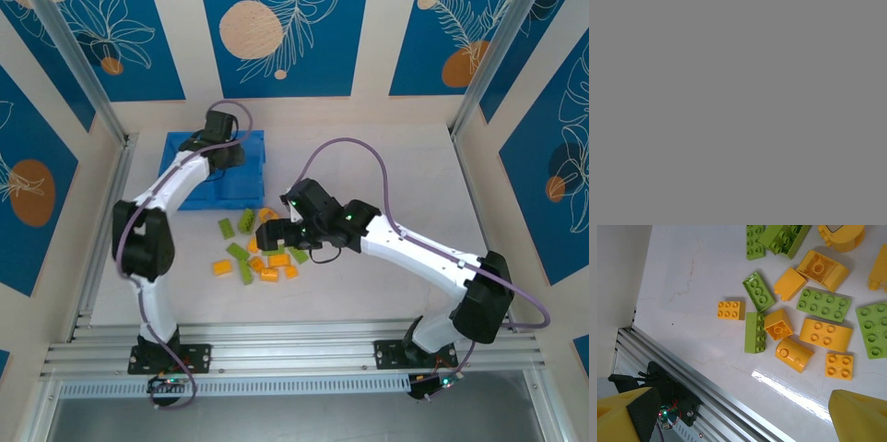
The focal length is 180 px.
The estimated depth of the metal rail at pixel [710, 392] from the camera is 368 millimetres.
In camera coordinates, pixel [820, 300] has a depth of 242 millimetres.
The distance from the camera to pixel [722, 329] is 346 millimetres.
